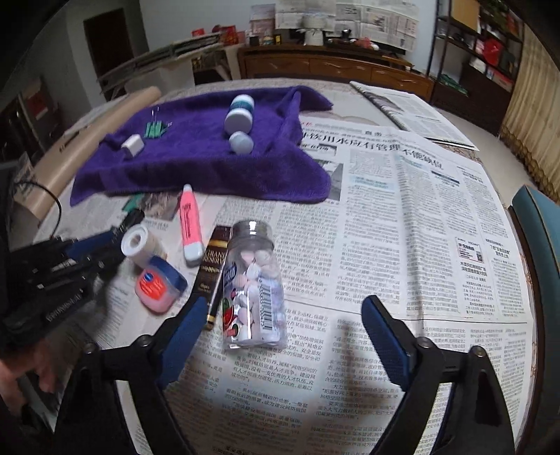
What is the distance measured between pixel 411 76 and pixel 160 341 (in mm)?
2239

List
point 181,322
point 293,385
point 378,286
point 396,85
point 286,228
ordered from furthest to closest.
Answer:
point 396,85
point 286,228
point 378,286
point 293,385
point 181,322

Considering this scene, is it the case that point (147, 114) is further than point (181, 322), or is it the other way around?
point (147, 114)

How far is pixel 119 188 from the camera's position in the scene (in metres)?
0.20

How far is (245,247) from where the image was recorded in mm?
133

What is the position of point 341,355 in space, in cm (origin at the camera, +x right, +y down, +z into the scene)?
(3.6, 7.4, 11.9)

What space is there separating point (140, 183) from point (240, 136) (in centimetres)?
12.6

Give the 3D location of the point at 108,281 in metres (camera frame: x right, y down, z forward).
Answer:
(-0.165, 0.040, 0.150)

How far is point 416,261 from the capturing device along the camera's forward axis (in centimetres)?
15.0

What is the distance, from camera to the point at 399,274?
5.78 inches

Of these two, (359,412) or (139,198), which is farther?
(139,198)

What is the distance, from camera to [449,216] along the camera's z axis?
176 millimetres

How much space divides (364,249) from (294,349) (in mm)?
91

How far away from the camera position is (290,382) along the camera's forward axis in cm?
11.1

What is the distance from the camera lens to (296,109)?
23.4cm

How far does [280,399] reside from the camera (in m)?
0.11

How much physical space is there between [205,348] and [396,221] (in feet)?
0.60
